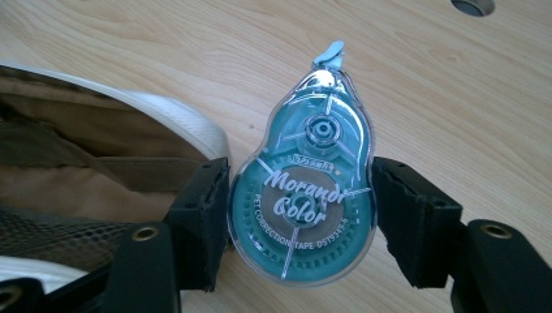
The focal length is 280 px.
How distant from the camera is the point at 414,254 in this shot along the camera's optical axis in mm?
70

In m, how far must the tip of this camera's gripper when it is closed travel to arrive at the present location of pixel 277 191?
0.031

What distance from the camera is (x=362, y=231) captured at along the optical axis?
83mm

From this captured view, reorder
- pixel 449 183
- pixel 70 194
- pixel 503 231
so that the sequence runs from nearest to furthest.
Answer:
pixel 503 231
pixel 70 194
pixel 449 183

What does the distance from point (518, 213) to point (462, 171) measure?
0.163 ft

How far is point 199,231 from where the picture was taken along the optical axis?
6.7 centimetres

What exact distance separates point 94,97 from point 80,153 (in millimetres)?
88

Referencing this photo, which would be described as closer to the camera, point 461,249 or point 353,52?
point 461,249

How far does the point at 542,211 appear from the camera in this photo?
221 millimetres

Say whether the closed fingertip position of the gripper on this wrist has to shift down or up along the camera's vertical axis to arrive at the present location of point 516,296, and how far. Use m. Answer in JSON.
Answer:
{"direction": "down", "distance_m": 0.017}

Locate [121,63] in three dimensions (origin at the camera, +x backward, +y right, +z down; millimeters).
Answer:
(-265, -145, -88)

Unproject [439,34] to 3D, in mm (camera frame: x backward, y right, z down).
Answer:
(-295, 172, -128)

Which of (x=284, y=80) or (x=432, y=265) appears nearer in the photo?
(x=432, y=265)

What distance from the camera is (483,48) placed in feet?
0.949

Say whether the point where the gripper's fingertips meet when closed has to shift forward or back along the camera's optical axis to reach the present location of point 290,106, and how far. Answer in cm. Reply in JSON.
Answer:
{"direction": "back", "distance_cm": 2.0}

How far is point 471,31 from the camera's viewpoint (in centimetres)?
29.9

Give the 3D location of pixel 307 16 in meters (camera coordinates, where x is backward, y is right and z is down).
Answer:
(-0.299, 0.034, -0.148)

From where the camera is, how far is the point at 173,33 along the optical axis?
0.929 feet

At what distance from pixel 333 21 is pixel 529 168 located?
0.734 feet

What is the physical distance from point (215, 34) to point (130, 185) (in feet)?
0.557

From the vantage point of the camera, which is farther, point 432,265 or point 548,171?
point 548,171

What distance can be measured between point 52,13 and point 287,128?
33.7 centimetres

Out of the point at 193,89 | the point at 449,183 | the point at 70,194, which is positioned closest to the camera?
the point at 70,194

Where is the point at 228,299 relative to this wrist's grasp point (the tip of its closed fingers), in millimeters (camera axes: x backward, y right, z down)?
(-74, -40, 88)

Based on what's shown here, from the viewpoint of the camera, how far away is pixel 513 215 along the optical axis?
0.219 meters

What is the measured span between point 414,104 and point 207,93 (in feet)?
0.617

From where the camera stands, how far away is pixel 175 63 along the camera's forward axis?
267 mm
